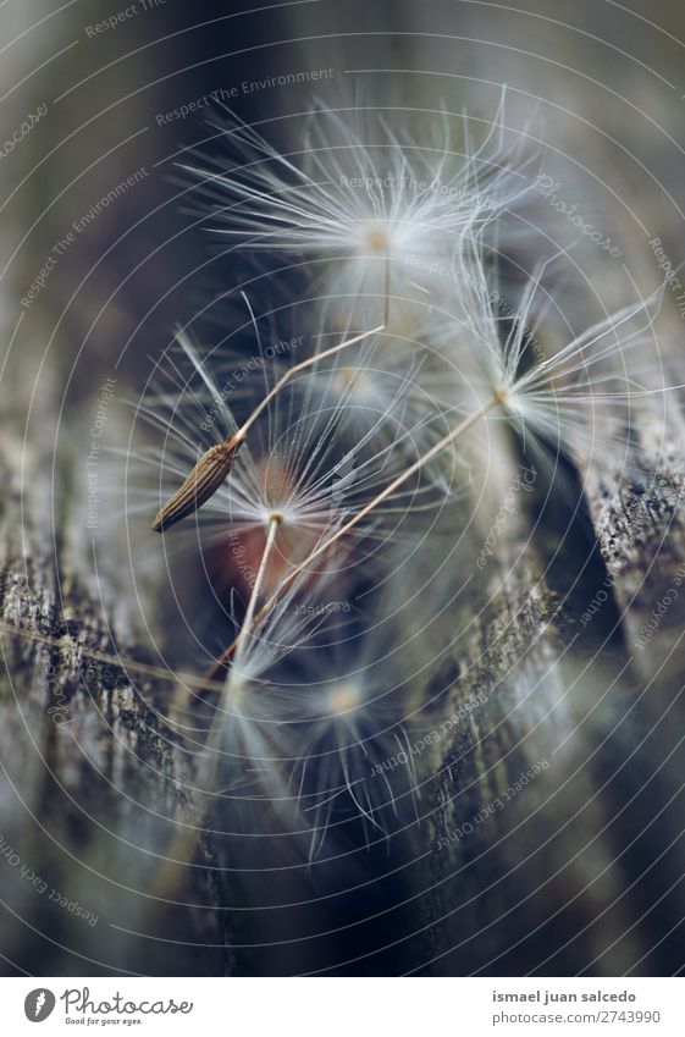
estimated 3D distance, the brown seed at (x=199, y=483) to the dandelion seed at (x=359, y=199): 0.4 inches
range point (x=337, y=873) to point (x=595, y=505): 0.6 inches
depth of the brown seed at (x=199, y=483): 1.6 inches
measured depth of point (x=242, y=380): 1.6 inches
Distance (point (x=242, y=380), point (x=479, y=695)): 0.5 inches
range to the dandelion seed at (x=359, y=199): 1.6 inches
